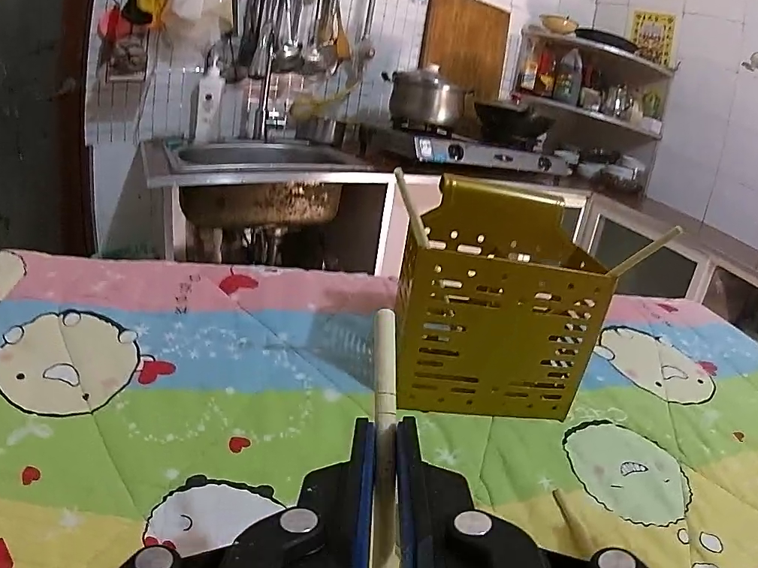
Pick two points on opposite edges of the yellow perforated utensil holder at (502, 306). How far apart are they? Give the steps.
Physical span ≈ 18.1 cm
Edges: (484, 414), (523, 192)
Span in pixels = √((523 − 484)² + (414 − 192)²) = 225 px
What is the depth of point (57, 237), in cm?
129.5
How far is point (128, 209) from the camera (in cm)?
137.8
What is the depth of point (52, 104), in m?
1.081
